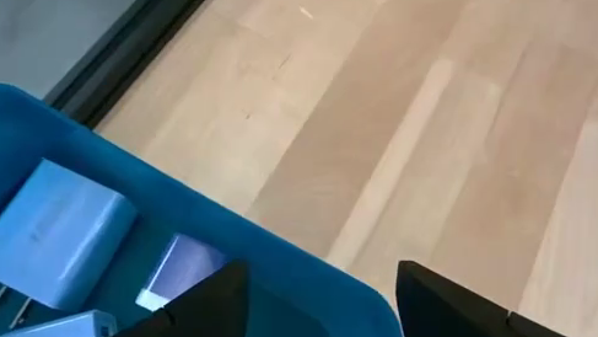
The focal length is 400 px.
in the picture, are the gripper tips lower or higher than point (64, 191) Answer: Lower.
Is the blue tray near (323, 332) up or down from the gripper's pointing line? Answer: Down.
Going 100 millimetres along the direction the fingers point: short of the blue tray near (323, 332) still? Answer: No.
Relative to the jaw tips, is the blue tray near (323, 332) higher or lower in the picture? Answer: Lower.
